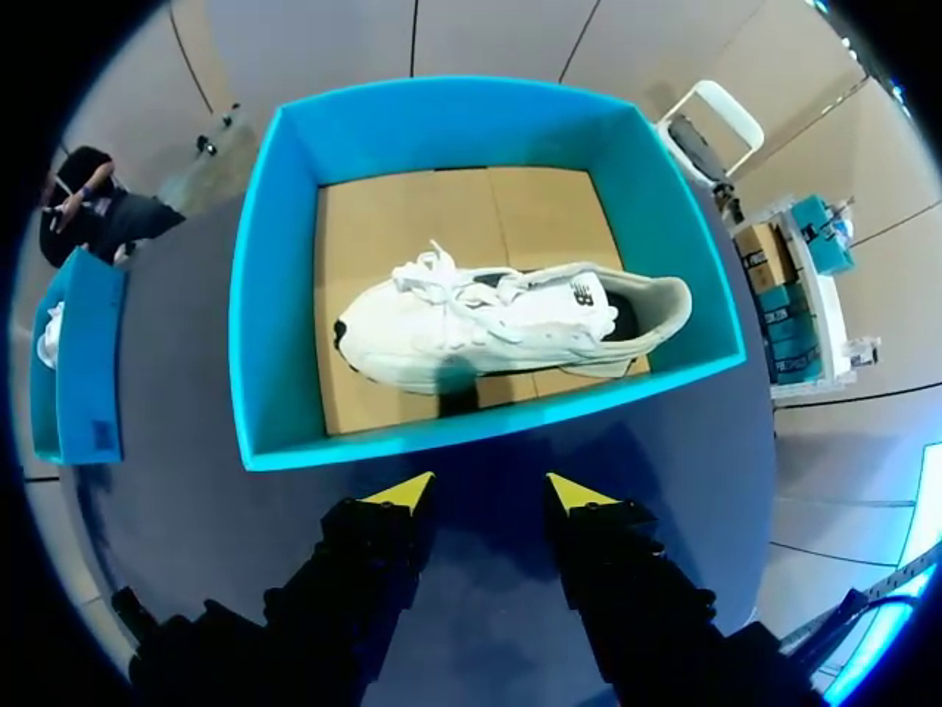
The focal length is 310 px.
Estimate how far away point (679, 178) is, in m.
0.221
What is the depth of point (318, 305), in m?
0.273
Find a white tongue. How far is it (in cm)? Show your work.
Location: (570, 301)
Endpoints: (520, 294), (613, 308)
Size in the image = √((613 − 520)² + (308 − 294)²) = 94 px
Real size ≈ 6.8 cm
Depth = focal length × real size ÷ size in the image = 310 × 6.8 ÷ 94 = 22.4 cm
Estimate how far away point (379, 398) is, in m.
0.274
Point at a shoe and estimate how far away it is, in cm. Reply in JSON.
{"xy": [436, 327], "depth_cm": 21.4}
